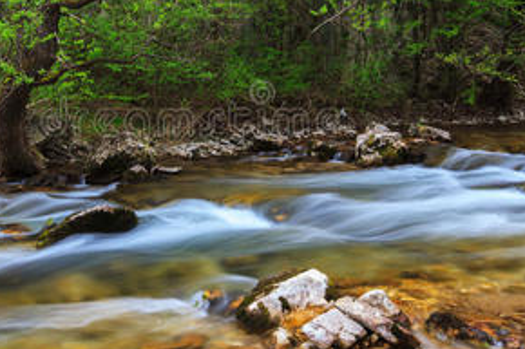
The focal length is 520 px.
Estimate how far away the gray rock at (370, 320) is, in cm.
285.5
